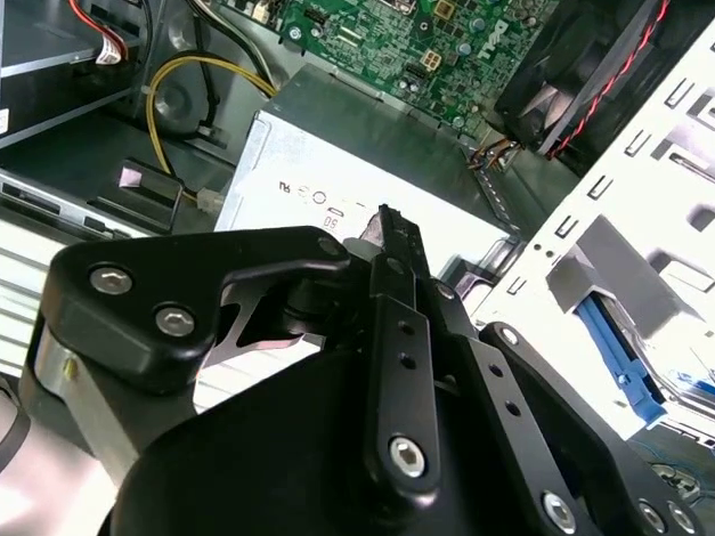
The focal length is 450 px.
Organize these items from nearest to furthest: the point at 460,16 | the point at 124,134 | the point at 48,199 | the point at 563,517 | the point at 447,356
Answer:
the point at 563,517 < the point at 447,356 < the point at 48,199 < the point at 460,16 < the point at 124,134

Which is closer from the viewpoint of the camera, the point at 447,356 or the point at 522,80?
the point at 447,356

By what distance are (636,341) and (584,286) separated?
62 mm

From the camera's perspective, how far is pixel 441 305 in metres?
0.12

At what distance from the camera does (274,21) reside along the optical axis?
29.9 centimetres

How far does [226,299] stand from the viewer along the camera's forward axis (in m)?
0.09

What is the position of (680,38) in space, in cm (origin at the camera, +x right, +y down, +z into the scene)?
(12.1, -8.6, 16.7)

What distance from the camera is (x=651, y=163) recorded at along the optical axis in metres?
0.35

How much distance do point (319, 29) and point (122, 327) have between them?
0.29 metres

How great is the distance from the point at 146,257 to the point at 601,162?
18.0 centimetres

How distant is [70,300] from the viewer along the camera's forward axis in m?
0.07

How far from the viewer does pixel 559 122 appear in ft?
0.63

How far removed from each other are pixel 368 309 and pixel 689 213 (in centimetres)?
39.0

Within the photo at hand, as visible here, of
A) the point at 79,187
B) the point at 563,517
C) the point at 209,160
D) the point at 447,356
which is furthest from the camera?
the point at 209,160

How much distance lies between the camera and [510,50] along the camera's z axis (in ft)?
1.00

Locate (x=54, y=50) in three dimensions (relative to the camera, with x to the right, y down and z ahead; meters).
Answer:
(-0.160, -0.115, 0.236)

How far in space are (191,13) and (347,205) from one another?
0.20 meters

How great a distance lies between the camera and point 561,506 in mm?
65

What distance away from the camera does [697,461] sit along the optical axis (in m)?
1.81

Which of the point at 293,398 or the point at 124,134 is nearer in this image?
the point at 293,398

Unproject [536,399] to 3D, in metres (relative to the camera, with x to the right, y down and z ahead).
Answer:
(0.041, 0.030, 0.102)

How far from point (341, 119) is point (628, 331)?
27.0 cm

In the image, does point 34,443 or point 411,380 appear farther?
point 34,443
